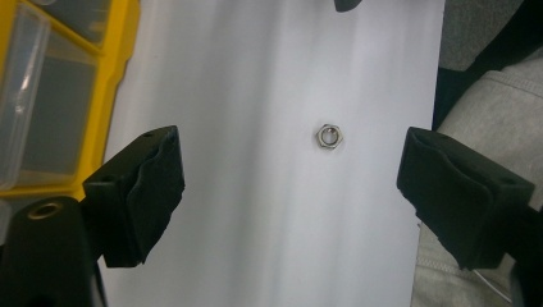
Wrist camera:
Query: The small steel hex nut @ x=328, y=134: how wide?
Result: 0.022 metres
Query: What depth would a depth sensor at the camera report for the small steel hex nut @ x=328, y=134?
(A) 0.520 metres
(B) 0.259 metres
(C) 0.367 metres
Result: B
